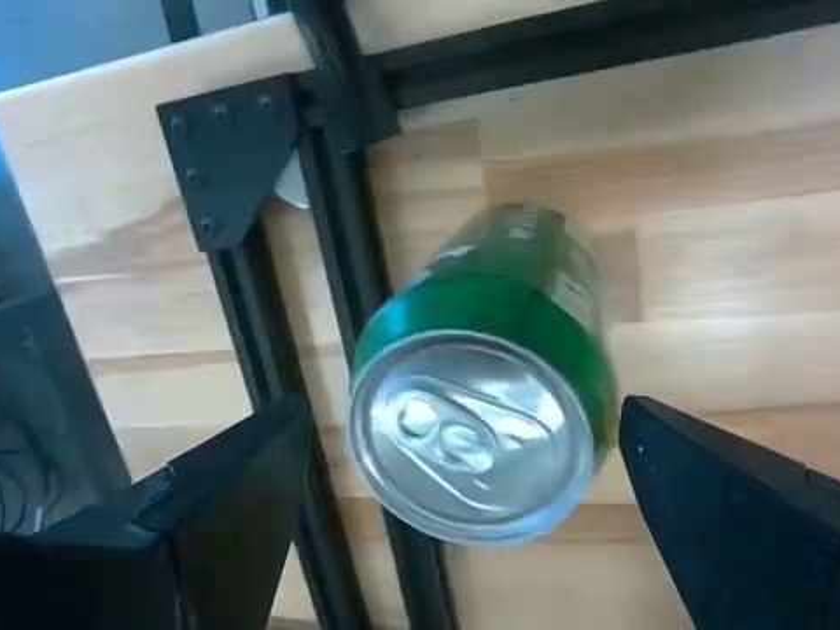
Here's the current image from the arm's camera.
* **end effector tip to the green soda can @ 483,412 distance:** 0.7 cm
